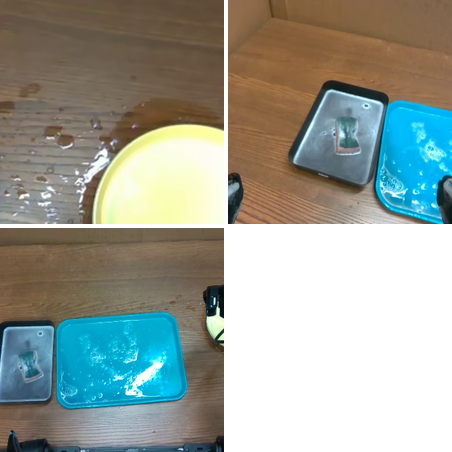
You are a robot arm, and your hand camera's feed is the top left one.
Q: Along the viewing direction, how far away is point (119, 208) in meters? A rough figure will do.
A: 0.37m
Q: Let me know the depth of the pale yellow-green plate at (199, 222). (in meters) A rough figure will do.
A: 0.38m
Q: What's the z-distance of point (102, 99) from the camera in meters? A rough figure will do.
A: 0.41m
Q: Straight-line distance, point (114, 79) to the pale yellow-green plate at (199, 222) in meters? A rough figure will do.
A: 0.16m
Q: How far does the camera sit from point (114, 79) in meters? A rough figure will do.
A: 0.42m
